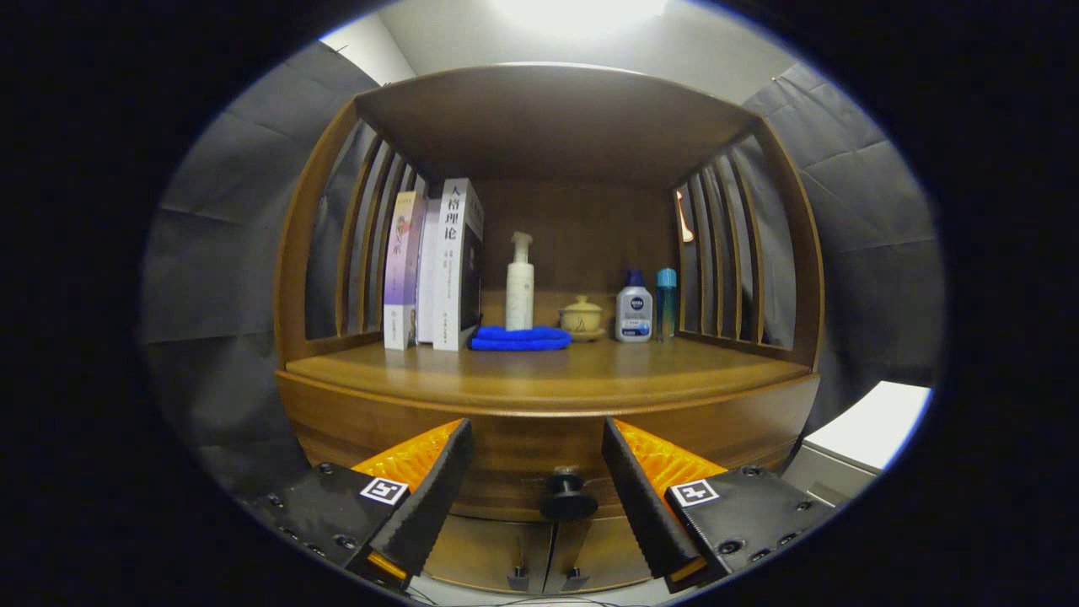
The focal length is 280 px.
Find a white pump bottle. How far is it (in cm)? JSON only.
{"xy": [518, 272], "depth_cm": 41.6}
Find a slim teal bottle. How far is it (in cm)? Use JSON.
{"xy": [664, 276], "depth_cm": 43.7}
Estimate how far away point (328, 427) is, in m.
0.160
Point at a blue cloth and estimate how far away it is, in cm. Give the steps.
Pixel: (541, 338)
Edge pixels: (473, 338), (571, 339)
Size in the image = √((571 − 473)² + (339 − 338)²) = 98 px
Physical size ≈ 12.9 cm
Depth = focal length × physical size / size in the image = 280 × 12.9 / 98 = 36.9 cm
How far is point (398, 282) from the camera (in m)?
0.313
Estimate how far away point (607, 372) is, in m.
0.252
